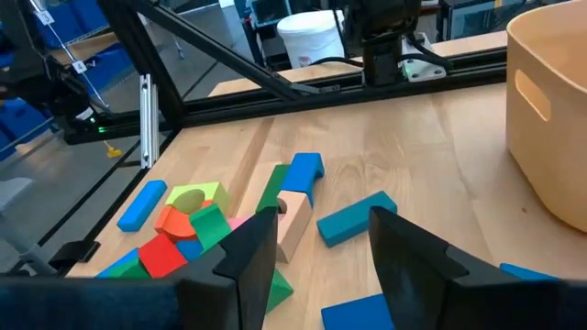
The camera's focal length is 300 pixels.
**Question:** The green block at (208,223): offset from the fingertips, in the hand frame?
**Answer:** 9.3 cm left, 9.3 cm down, 14.6 cm forward

